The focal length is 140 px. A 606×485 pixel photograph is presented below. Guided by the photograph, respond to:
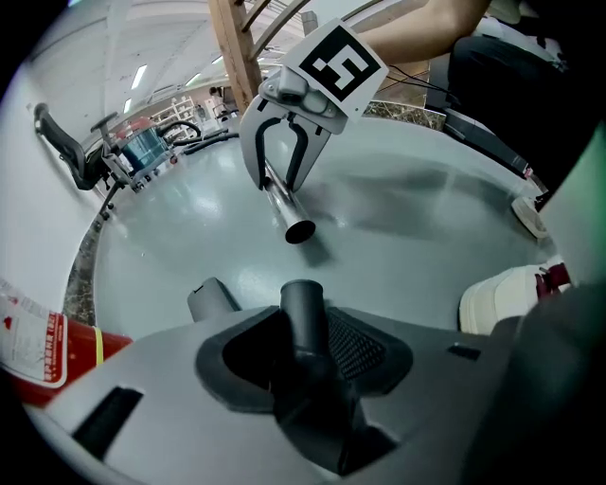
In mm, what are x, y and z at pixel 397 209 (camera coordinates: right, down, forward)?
(147, -47, 198)

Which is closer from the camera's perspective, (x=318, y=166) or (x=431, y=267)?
(x=431, y=267)

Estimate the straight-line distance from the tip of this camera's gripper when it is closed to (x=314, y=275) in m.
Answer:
0.048

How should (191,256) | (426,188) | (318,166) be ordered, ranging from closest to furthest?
(191,256) → (426,188) → (318,166)

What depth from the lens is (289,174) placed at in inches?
7.73

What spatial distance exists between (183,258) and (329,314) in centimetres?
24.1

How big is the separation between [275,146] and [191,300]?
514 millimetres

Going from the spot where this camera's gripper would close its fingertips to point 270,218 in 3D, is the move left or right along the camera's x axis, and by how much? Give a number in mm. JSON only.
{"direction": "left", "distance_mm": 60}

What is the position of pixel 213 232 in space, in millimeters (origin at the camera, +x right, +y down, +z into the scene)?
(-153, -13, 219)

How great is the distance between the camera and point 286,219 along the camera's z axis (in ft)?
0.490

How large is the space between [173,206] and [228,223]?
0.260 m

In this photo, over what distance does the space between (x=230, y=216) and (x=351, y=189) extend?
221mm

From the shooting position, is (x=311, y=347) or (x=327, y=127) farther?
(x=327, y=127)

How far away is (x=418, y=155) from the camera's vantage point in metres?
0.308

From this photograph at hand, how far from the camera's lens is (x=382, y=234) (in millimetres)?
176

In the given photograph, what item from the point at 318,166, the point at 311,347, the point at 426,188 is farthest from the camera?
the point at 318,166

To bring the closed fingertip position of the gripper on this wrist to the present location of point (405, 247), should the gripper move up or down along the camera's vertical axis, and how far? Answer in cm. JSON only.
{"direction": "up", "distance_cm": 4.4}

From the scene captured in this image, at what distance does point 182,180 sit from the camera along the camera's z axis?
436mm

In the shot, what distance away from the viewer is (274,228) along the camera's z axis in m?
0.205

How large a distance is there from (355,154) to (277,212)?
0.298 meters

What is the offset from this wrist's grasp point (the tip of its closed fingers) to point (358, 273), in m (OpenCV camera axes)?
(0.053, -0.016, 0.040)

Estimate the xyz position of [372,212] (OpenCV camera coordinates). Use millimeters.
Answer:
(104, -41, 201)

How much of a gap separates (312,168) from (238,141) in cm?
60.4

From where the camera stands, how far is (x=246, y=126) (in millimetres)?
130

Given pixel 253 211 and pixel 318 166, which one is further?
pixel 318 166

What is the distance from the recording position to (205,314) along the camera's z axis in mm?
115

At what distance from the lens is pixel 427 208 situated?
19.2 centimetres
